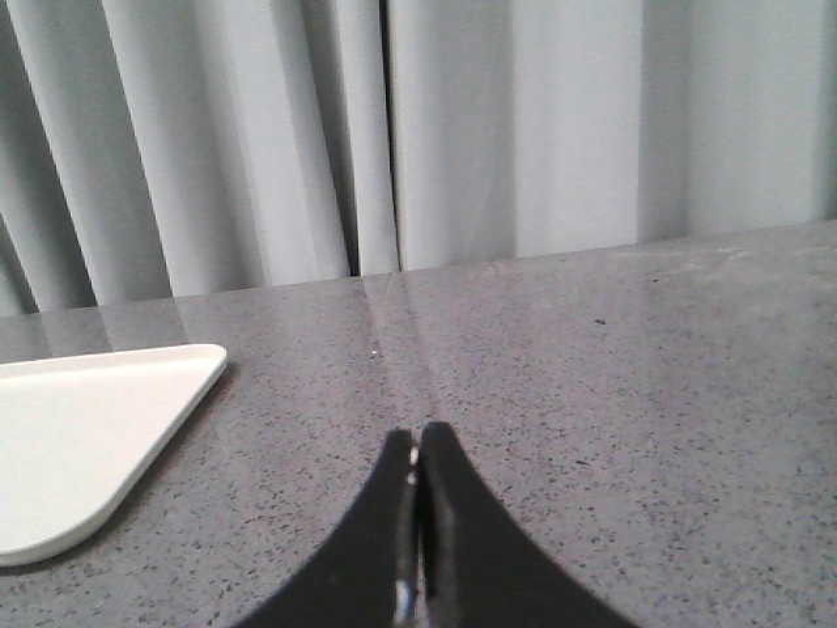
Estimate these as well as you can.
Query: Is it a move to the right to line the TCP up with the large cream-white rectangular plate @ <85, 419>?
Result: No
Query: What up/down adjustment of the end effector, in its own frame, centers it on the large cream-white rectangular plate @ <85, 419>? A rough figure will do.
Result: Down: 0.15 m.
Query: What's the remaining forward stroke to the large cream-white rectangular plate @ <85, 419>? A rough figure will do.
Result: Roughly 0.26 m.
